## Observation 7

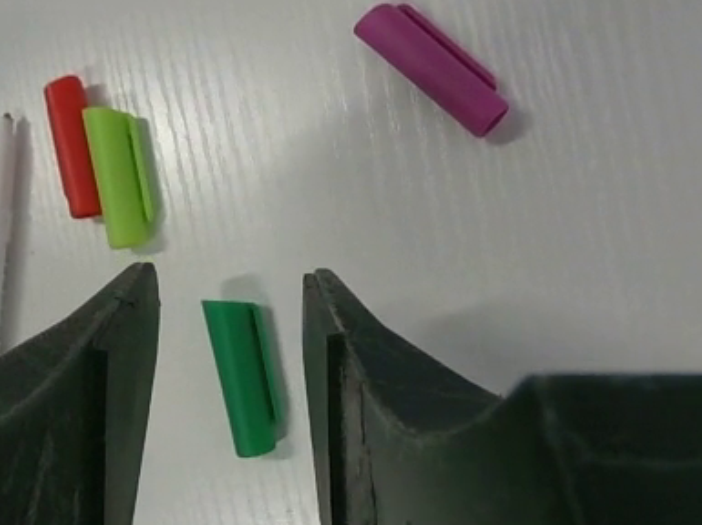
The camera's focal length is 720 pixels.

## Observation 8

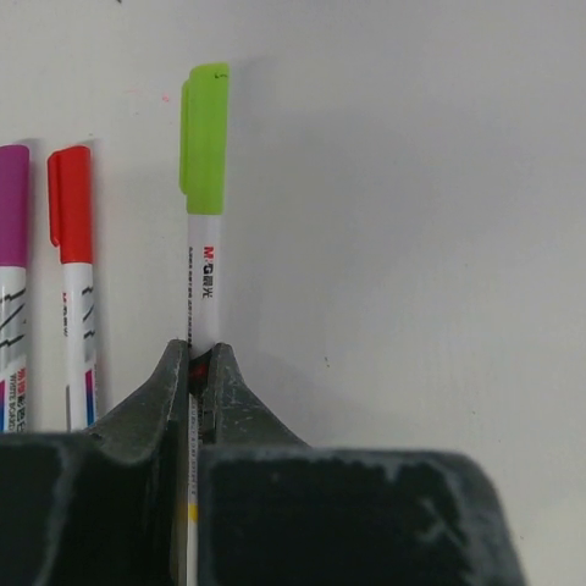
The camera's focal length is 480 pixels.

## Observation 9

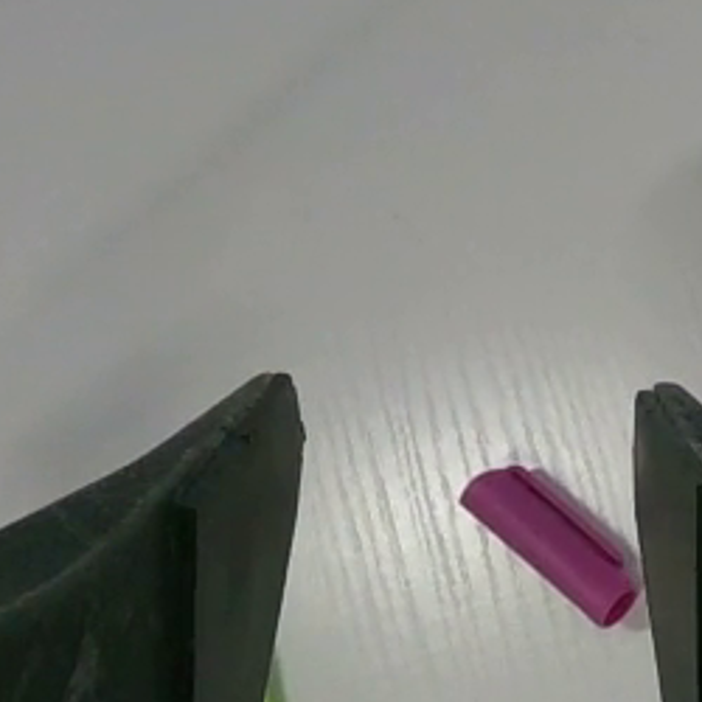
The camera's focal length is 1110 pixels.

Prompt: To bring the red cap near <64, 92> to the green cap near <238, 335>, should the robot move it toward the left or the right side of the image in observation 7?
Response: right

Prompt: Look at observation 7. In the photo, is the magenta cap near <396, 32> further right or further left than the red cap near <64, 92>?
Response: right

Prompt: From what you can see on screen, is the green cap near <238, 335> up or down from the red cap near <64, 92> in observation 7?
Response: down

